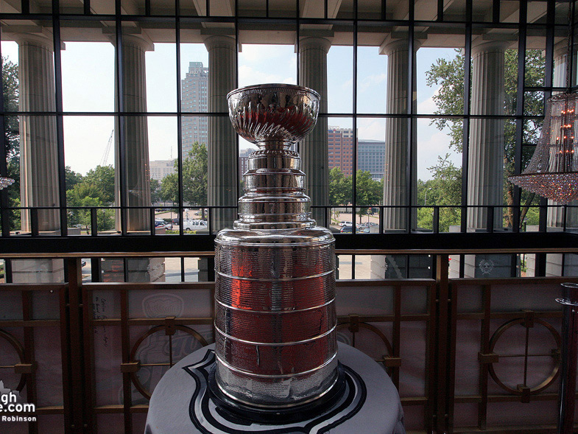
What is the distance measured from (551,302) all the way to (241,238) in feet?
6.83

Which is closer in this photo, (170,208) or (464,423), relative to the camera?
(464,423)

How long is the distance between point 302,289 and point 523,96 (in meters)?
9.75

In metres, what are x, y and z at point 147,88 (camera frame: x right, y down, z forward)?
(-3.50, -3.18, 7.29)

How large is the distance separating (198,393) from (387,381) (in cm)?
71

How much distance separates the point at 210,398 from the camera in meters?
1.04

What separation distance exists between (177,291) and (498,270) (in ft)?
29.7

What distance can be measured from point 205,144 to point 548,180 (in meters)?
6.58

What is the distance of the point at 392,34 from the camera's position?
7.85 meters

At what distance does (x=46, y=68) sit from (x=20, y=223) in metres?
3.80

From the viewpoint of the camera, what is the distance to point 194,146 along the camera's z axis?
7.49 m

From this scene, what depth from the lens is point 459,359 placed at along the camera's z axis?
1.89 metres

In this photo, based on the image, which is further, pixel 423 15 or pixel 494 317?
pixel 423 15

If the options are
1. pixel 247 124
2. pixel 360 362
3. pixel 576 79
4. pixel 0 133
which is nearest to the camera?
pixel 247 124

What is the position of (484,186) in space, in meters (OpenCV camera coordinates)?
(5.04, -0.78, 8.13)

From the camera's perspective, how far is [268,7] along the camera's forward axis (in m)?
7.25

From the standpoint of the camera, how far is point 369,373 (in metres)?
1.23

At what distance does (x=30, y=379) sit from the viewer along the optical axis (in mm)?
1620

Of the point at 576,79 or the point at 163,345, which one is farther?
the point at 576,79

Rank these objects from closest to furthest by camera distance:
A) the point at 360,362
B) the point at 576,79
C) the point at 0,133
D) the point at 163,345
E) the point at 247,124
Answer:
the point at 247,124, the point at 360,362, the point at 163,345, the point at 0,133, the point at 576,79

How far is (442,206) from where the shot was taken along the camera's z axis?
801 cm

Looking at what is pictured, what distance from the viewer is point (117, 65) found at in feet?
23.6

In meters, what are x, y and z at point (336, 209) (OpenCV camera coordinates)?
(1.22, -0.19, 7.94)
